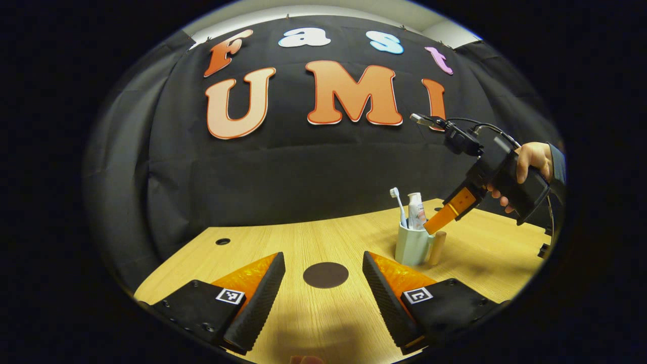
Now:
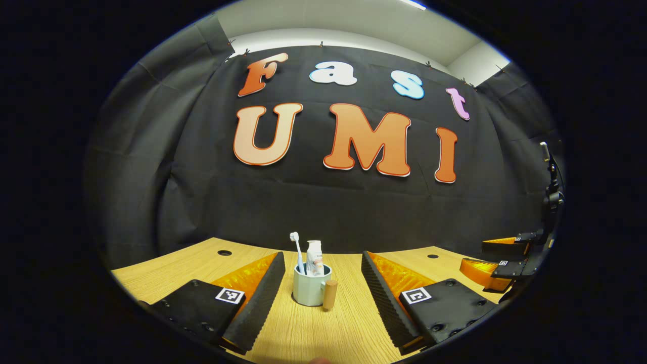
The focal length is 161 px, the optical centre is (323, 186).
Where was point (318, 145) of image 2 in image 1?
[298, 104]
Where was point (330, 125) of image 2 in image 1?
[309, 82]
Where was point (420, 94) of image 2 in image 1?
[400, 50]
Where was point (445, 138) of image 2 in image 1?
[432, 88]
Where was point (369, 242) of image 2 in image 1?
[373, 198]
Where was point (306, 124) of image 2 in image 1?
[282, 85]
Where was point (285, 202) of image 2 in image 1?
[274, 171]
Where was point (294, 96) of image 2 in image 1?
[264, 63]
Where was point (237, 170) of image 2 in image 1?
[216, 149]
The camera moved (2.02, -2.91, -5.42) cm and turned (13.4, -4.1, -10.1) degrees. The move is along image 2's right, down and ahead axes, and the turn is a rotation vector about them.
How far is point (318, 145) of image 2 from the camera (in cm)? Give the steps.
Same point in image 1: (298, 104)
Lens distortion: too large to triangulate
Depth by eye: about 62.7 cm
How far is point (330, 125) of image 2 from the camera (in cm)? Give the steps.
Same point in image 1: (309, 82)
Lens distortion: too large to triangulate
Depth by eye: about 62.6 cm
